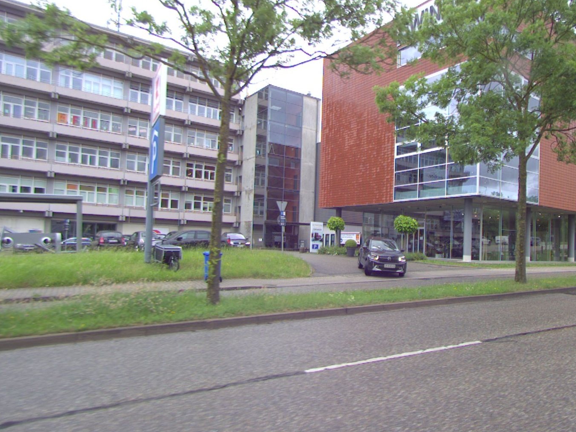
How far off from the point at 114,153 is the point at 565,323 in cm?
6004

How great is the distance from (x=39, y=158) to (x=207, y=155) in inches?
768

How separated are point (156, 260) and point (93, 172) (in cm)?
3850

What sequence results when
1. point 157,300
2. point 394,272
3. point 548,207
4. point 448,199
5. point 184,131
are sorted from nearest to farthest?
point 157,300 → point 394,272 → point 448,199 → point 548,207 → point 184,131

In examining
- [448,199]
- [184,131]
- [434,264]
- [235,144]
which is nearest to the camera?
[434,264]

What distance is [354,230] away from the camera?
50.8 meters

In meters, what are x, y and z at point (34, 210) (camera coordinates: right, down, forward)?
(-28.00, -0.58, 49.39)

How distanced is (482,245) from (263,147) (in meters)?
41.6

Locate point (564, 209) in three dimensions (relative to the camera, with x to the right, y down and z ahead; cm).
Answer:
(2355, -59, 3400)

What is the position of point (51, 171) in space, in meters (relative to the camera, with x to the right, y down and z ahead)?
(-26.15, -4.77, 49.39)

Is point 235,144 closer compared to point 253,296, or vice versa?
point 253,296

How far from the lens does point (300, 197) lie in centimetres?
5847

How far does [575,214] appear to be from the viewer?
127 ft

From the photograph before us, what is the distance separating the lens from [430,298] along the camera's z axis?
10.1 meters

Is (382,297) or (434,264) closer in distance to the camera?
(382,297)

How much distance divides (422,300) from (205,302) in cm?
507

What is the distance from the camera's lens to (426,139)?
43.9ft

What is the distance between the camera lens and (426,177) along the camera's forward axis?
2856 cm

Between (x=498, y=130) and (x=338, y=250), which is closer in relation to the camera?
(x=498, y=130)

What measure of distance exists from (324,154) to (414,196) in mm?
11801

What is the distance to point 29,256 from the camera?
16135 millimetres

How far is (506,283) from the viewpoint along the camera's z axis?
40.2 feet

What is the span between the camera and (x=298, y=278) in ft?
53.0
